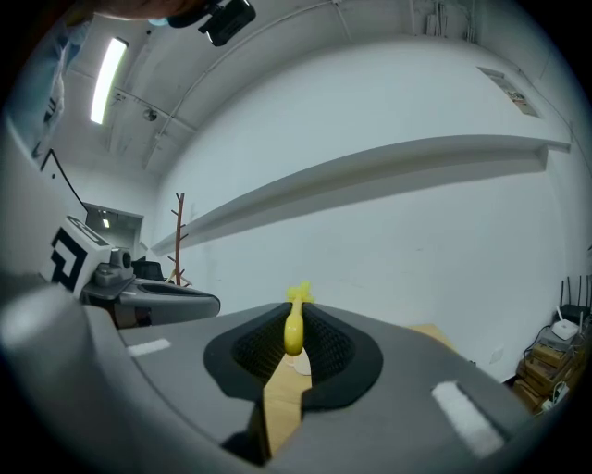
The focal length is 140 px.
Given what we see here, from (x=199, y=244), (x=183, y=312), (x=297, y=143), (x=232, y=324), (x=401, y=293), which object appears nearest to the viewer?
(x=232, y=324)

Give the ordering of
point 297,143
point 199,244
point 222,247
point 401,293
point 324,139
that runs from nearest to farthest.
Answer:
point 401,293, point 324,139, point 297,143, point 222,247, point 199,244

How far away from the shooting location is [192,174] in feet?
3.85

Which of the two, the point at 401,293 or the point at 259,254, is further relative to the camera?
the point at 259,254

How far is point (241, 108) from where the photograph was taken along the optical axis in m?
0.96

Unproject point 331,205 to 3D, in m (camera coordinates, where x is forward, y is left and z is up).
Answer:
(0.648, -0.165, 0.139)

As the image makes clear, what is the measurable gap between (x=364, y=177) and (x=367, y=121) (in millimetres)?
248

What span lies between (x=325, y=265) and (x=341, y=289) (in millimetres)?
132

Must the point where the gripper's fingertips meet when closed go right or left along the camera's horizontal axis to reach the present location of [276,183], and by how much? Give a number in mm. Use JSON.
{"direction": "left", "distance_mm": 95}

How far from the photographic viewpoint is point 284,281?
2.342 ft

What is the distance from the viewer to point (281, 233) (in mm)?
754

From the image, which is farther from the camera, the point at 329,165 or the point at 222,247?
the point at 222,247

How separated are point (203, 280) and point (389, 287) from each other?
1350mm

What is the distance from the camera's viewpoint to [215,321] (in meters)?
0.06

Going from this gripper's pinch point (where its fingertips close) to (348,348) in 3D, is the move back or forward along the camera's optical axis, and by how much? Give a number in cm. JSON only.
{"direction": "back", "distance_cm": 5.5}

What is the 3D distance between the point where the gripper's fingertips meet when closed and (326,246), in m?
0.55

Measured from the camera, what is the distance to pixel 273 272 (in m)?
0.75

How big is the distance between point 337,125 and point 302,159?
228 mm

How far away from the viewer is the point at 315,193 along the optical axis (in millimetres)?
691

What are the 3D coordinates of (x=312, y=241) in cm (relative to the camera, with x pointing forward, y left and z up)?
(67.2, -7.3, -3.4)

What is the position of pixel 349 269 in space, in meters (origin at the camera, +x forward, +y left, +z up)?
(0.581, -0.228, -0.157)

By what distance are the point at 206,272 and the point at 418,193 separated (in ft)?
4.94

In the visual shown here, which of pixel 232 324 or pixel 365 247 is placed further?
pixel 365 247

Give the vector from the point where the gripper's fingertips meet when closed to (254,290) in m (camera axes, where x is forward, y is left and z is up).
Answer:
(0.689, 0.250, -0.289)

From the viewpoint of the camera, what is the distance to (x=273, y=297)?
0.73m

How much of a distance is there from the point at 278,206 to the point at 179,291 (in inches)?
26.90

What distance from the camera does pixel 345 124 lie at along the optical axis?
0.50 m
